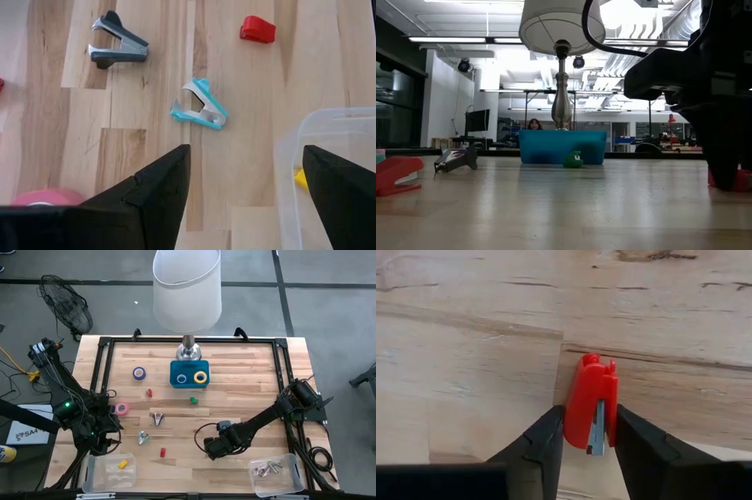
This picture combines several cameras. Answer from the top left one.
To face the grey staple remover near (135, 48) head-on, the hand should translate 10.3 cm left and 3.6 cm up.
Relative to the gripper, the light blue staple remover near (214, 117) is on the left.
